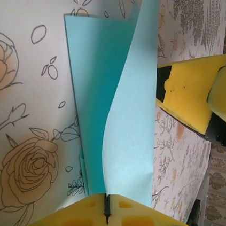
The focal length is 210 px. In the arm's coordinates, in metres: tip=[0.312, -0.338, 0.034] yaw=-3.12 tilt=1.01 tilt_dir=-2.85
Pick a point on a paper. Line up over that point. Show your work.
Paper: pixel (117, 106)
Going straight down, the gripper lands at: (76, 193)
Gap right in the picture: about 0.016 m
Gap up in the picture: about 0.042 m
Picture right, in the arm's axes = (cos(yaw), sin(yaw)) = (cos(-3.12), sin(-3.12)) = (-1.000, -0.022)
Picture up, in the arm's axes = (-sin(yaw), cos(yaw)) = (0.022, -1.000)
Move = gap right * picture right + gap up * picture up = 0.016 * (-1.000, -0.022) + 0.042 * (0.022, -1.000) = (-0.015, -0.042) m
New position = tip + move = (0.312, -0.338) + (-0.015, -0.042) = (0.297, -0.380) m
Length of the move = sqrt((-0.015)^2 + (-0.042)^2) = 0.045 m
Lined up to begin with (within 0.02 m)? 0.045 >= 0.02, so no
